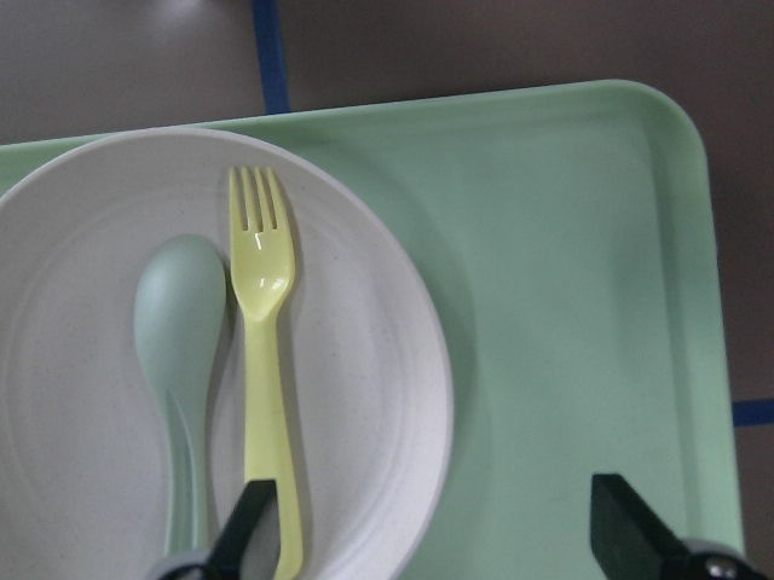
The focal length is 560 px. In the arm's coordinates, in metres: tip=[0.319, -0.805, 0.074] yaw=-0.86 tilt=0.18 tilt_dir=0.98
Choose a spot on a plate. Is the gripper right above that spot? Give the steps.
Plate: pixel (85, 222)
Spot straight below the gripper: (429, 460)
Gap right in the picture ≈ -0.132 m
Gap up in the picture ≈ 0.092 m
Picture right, in the arm's axes = (cos(yaw), sin(yaw)) = (cos(-0.86), sin(-0.86)) = (0.652, -0.758)
Picture up, in the arm's axes = (-sin(yaw), cos(yaw)) = (0.758, 0.652)
Move = gap right × picture right + gap up × picture up = -0.132 × (0.652, -0.758) + 0.092 × (0.758, 0.652) = (-0.016, 0.160) m
New position = tip + move = (0.319, -0.805) + (-0.016, 0.160) = (0.303, -0.645) m
Distance to move = √((-0.016)² + 0.160²) = 0.161 m
Lined up (within 0.02 m)? 0.161 ≥ 0.02, so no
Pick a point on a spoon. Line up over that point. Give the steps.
Spoon: pixel (182, 289)
Spot straight below the gripper: (429, 460)
Gap right in the picture ≈ -0.093 m
Gap up in the picture ≈ 0.064 m
Picture right, in the arm's axes = (cos(yaw), sin(yaw)) = (cos(-0.86), sin(-0.86)) = (0.652, -0.758)
Picture up, in the arm's axes = (-sin(yaw), cos(yaw)) = (0.758, 0.652)
Move = gap right × picture right + gap up × picture up = -0.093 × (0.652, -0.758) + 0.064 × (0.758, 0.652) = (-0.012, 0.112) m
New position = tip + move = (0.319, -0.805) + (-0.012, 0.112) = (0.307, -0.693) m
Distance to move = √((-0.012)² + 0.112²) = 0.113 m
Lined up before the move (within 0.02 m)? 0.113 ≥ 0.02, so no
